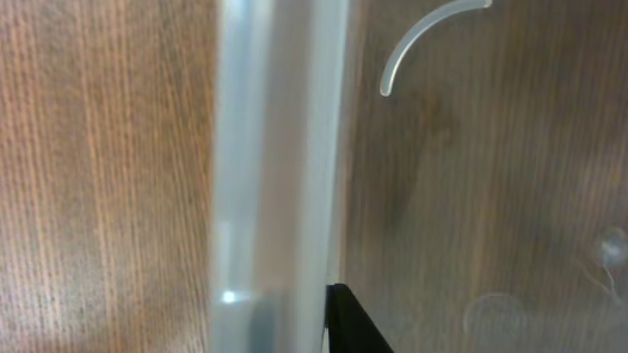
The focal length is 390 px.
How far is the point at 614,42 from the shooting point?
0.363ft

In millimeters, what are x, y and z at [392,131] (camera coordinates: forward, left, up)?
(120, -24, 14)

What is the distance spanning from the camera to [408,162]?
0.401 feet

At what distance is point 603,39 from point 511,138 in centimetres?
3.7

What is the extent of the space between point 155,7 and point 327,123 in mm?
62

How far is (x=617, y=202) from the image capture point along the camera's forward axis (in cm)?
12.3

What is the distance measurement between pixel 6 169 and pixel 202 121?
0.233ft

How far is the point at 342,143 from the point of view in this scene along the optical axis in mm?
119

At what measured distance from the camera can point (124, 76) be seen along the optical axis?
119 millimetres

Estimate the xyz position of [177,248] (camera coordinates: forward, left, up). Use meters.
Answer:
(0.134, 0.047, -0.025)

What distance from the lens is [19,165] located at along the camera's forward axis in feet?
0.421

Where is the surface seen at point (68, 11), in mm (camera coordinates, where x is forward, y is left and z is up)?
(115, 75, 50)

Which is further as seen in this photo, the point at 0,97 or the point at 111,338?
the point at 111,338

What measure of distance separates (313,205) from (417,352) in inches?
2.63

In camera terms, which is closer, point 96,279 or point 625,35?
point 625,35

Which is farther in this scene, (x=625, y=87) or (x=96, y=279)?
(x=96, y=279)

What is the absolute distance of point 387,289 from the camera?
5.27 inches

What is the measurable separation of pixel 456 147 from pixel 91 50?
0.384 ft

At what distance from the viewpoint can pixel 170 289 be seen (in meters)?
0.138

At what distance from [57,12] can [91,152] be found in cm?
4.4

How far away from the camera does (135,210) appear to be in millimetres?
131
